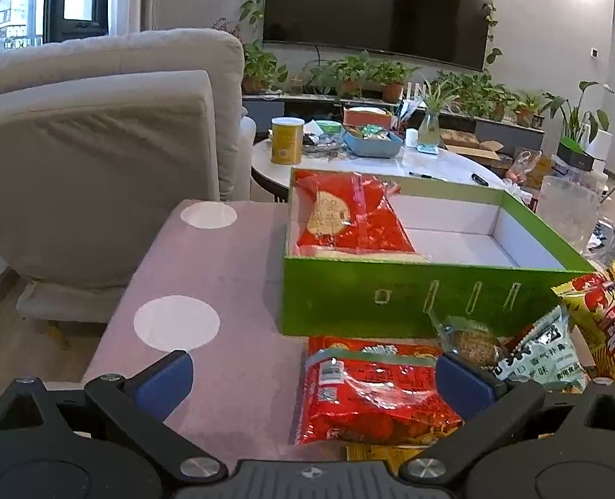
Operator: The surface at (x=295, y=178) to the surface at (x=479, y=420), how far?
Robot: Around 38.7 cm.
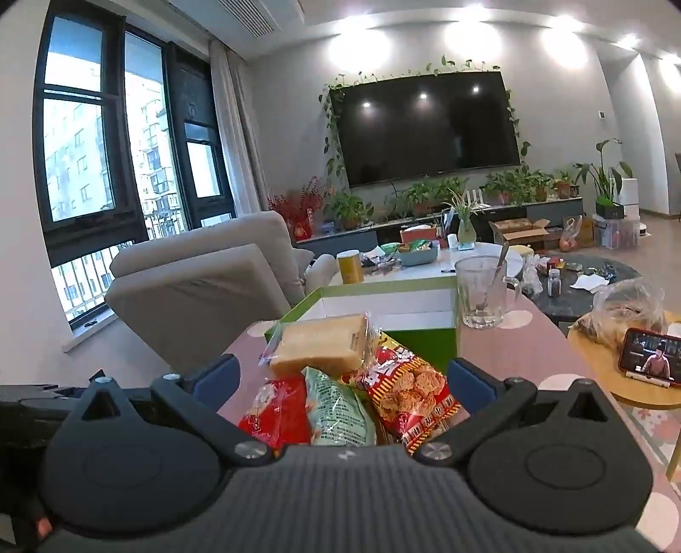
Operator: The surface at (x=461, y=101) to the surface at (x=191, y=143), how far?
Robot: Around 226.2 cm.
